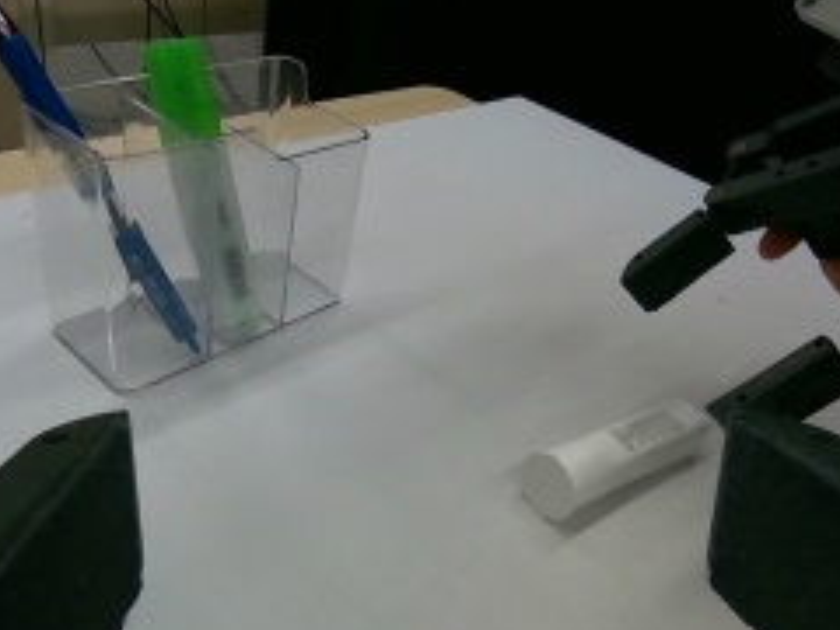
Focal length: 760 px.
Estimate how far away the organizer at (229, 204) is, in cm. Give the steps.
True size ~ 13.1 cm
Edges: (39, 246), (354, 202)
Size in the image = sqrt((354 - 39)**2 + (246 - 202)**2) = 318 px
Depth = focal length * true size / size in the image = 760 * 13.1 / 318 = 31.3 cm
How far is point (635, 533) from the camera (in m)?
0.289
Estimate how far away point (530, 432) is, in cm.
32.5
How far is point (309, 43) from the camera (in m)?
1.482
